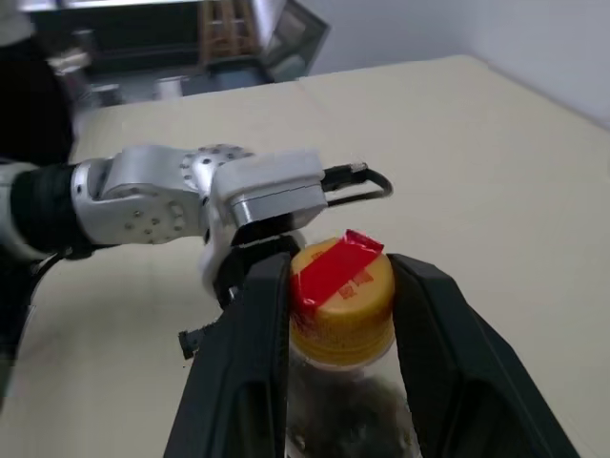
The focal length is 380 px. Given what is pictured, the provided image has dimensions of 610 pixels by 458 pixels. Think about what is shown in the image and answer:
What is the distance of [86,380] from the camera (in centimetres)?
29.6

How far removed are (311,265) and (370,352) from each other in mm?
26

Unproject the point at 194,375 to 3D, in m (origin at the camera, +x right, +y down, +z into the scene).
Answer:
(-0.017, 0.024, 0.062)

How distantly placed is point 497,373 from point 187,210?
0.211m

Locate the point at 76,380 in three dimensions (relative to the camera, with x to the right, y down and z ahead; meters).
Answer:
(-0.178, 0.120, 0.296)

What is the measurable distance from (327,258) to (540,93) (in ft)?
2.427

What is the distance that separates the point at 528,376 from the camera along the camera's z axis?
0.063 meters

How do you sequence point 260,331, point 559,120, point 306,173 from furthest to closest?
1. point 559,120
2. point 306,173
3. point 260,331

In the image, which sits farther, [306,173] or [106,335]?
[106,335]

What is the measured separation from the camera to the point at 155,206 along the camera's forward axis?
237mm

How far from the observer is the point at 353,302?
0.086 metres

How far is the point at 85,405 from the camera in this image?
0.281 m

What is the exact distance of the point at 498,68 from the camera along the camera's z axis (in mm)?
728

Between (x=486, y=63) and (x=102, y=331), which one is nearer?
(x=102, y=331)

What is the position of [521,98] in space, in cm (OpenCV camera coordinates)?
(38.4, -22.7, 64.3)

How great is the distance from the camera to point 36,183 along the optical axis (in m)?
0.241

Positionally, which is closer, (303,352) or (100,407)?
(303,352)

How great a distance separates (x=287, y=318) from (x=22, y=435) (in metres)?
0.299

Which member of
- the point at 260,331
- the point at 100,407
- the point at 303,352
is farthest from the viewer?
the point at 100,407

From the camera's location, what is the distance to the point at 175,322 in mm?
332

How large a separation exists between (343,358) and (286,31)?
1.065 metres

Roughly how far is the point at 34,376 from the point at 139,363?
0.275ft

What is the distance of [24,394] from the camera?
0.946 feet
